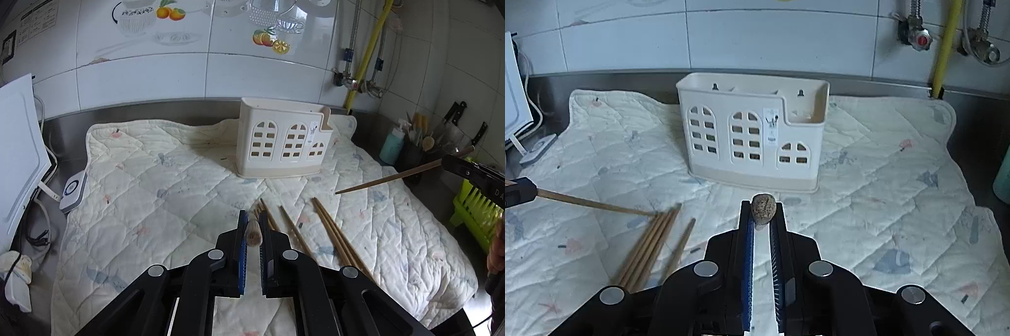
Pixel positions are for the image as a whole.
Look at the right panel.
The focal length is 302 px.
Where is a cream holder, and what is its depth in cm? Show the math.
Position in the image: (754, 135)
Edge pixels: (684, 128), (821, 137)
Size in pixels = sqrt((821 - 684)^2 + (137 - 128)^2) = 137 px
Real size: about 18.7 cm
Depth = focal length * real size / size in pixels = 302 * 18.7 / 137 = 41.2 cm
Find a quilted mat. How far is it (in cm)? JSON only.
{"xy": [881, 219], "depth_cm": 35.5}
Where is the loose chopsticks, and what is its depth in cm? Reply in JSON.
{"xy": [651, 243], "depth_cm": 32.5}
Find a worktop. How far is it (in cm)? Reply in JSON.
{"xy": [989, 96], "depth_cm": 43.7}
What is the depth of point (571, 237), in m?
0.326
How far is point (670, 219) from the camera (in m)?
0.363
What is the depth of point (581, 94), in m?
0.579
